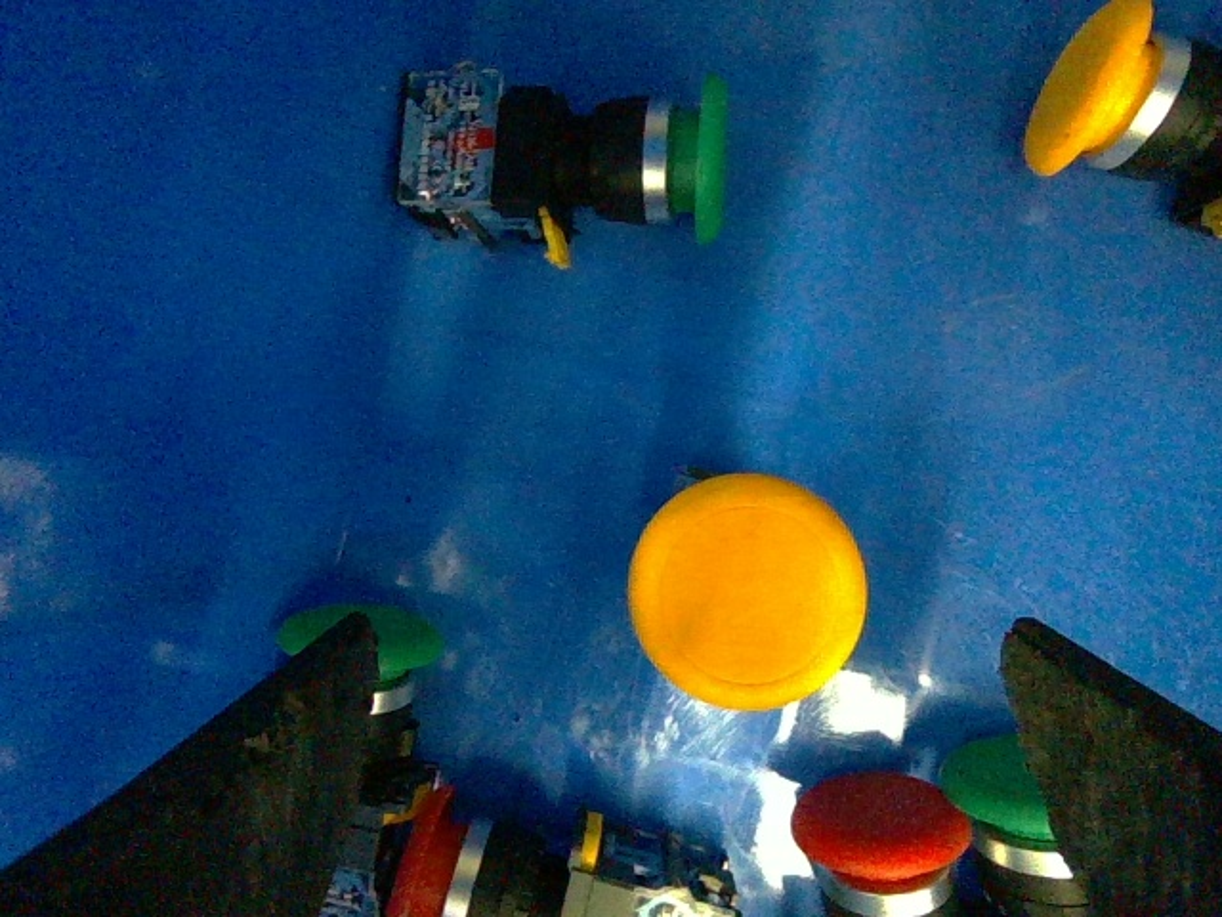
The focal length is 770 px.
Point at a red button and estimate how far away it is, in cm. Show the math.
Position in the image: (883, 826)
Opposite edges: (797, 844), (969, 844)
Size in pixels = 969 − 797 = 172 px
Physical size ≈ 3.4 cm
Distance from the camera = focal length × physical size ÷ size in pixels = 770 × 3.4 ÷ 172 = 15.2 cm
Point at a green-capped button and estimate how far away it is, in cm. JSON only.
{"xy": [573, 155], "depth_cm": 16.3}
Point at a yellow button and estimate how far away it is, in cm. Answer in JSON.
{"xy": [745, 593], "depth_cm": 11.7}
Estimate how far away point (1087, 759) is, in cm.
8.3
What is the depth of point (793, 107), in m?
0.188
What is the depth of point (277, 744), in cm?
7.5
